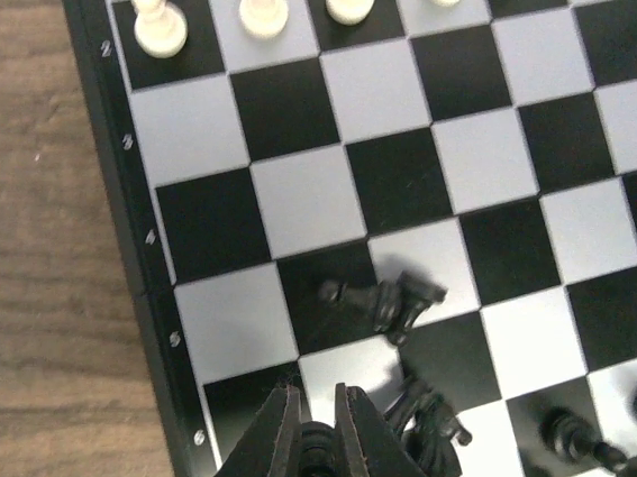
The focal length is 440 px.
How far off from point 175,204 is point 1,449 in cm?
10.2

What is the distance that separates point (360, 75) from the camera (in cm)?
15.1

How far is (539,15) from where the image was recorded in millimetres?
160

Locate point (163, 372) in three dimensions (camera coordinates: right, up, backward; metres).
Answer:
(-0.049, -0.042, -0.136)

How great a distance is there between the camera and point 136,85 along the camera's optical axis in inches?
5.65

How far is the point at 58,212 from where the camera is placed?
0.153 m

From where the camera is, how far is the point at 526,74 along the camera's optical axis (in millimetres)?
158

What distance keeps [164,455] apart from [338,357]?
7.0 cm

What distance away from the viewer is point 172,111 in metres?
0.144

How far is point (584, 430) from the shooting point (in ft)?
0.459

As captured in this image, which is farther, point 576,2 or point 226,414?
point 576,2

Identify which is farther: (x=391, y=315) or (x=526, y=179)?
(x=526, y=179)

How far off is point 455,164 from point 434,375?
7.2cm

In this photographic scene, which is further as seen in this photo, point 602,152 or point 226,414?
point 602,152

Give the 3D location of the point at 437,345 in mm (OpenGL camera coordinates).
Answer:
(40, -35, -145)

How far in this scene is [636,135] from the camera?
0.160 m

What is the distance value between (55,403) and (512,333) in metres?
0.158

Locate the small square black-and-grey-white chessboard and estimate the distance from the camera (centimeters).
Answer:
(402, 182), 14.9 centimeters
